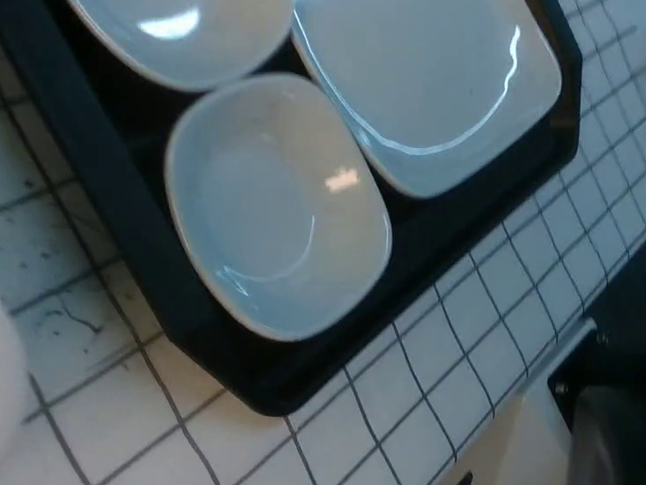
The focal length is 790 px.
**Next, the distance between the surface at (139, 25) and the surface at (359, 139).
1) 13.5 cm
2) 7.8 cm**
1

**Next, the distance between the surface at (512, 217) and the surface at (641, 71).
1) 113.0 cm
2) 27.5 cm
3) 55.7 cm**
2

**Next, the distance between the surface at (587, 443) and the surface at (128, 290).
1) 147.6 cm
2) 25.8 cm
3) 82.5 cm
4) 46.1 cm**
2

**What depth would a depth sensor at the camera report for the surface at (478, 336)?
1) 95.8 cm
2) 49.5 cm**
2

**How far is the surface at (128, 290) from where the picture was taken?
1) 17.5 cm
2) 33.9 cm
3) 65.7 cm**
2

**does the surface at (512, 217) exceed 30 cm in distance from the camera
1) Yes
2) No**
1

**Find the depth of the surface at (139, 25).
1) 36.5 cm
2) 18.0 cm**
1

